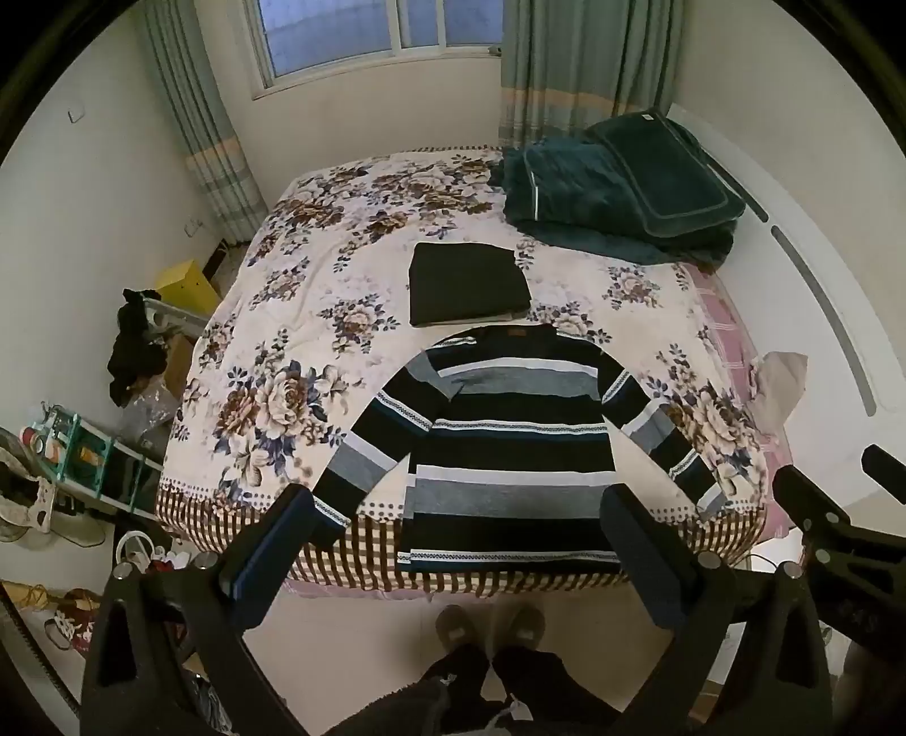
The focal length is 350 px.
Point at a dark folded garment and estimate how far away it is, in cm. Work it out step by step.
Pixel: (468, 283)
Edge pixels: (409, 284), (526, 281)
Apparent span = sqrt((526 - 409)^2 + (284 - 281)^2) = 117 px
Actual span: about 30.0 cm
Depth = focal length * actual span / apparent span = 350 * 30.0 / 117 = 89.7 cm
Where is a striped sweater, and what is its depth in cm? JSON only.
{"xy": [510, 448], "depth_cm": 71.7}
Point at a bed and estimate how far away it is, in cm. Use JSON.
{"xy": [272, 317], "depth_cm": 91.7}
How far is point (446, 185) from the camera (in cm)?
120.0
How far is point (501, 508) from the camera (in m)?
0.655
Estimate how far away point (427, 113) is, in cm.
138.0
